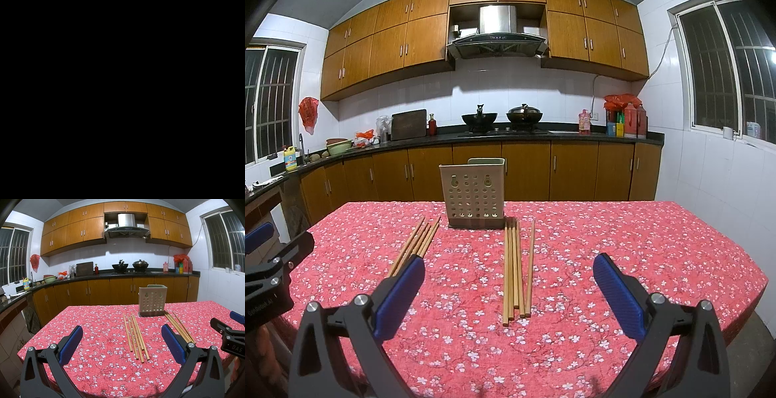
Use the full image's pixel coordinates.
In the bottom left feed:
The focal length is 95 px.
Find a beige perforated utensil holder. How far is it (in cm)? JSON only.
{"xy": [152, 300], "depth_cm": 42.5}
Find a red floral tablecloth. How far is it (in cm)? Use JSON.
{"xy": [99, 329], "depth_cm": 35.9}
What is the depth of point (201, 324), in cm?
31.5
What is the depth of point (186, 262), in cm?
162.8
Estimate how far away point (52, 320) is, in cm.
40.4
